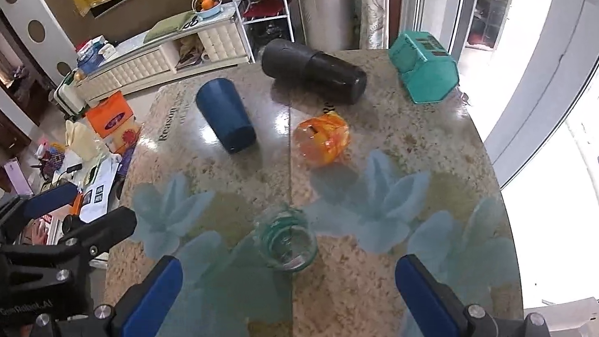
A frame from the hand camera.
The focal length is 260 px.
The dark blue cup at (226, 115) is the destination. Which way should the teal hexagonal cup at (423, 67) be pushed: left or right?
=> left
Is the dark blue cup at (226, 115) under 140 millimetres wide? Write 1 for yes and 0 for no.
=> 1
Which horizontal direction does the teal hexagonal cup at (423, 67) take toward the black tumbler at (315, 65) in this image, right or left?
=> left
